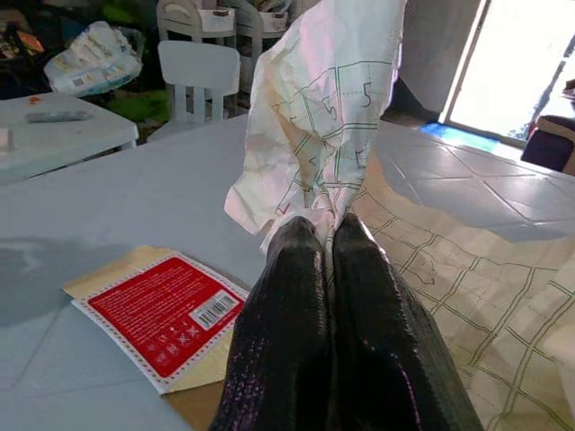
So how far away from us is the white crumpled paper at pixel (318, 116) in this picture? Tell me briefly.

The white crumpled paper at pixel (318, 116) is at a depth of 112 mm.

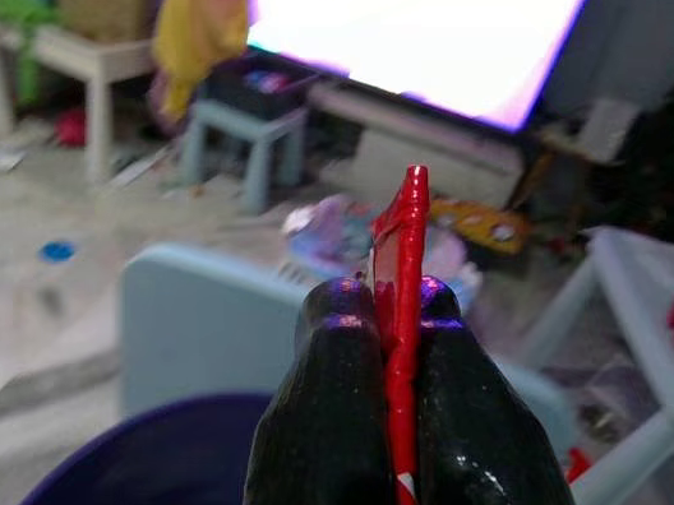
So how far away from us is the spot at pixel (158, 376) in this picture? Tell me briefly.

The spot at pixel (158, 376) is at a depth of 451 mm.

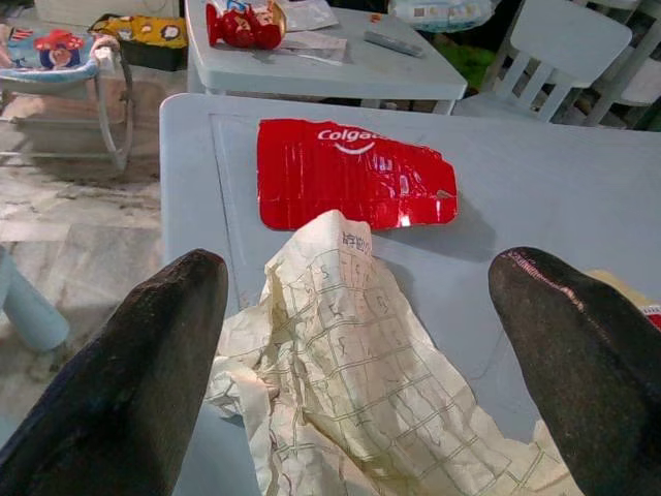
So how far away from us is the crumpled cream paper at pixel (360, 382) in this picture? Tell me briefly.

The crumpled cream paper at pixel (360, 382) is at a depth of 156 mm.

